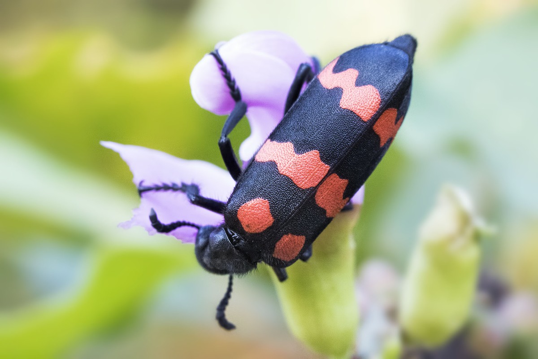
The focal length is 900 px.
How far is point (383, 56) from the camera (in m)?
0.08
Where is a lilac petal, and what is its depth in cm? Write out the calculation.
Pixel: (172, 200)
Edges: (100, 143), (223, 219)
Size in the image = √((223 − 100)² + (219 − 143)²) = 145 px
True size ≈ 1.2 cm
Depth = focal length × true size ÷ size in the image = 900 × 1.2 ÷ 145 = 7.4 cm
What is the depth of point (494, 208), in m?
0.11
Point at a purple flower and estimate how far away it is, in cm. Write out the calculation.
Pixel: (210, 94)
Edges: (144, 227), (286, 35)
Size in the image = √((286 − 144)² + (227 − 35)²) = 239 px
True size ≈ 1.9 cm
Depth = focal length × true size ÷ size in the image = 900 × 1.9 ÷ 239 = 7.2 cm
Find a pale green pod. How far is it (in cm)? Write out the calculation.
Pixel: (442, 271)
Edges: (425, 344), (460, 189)
Size in the image = √((460 − 425)² + (344 − 189)²) = 159 px
True size ≈ 1.5 cm
Depth = focal length × true size ÷ size in the image = 900 × 1.5 ÷ 159 = 8.5 cm
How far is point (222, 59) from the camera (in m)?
0.07
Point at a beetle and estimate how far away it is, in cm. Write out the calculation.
Pixel: (301, 161)
Edges: (206, 269), (411, 37)
Size in the image = √((411 − 206)² + (269 − 37)²) = 310 px
True size ≈ 2.6 cm
Depth = focal length × true size ÷ size in the image = 900 × 2.6 ÷ 310 = 7.5 cm
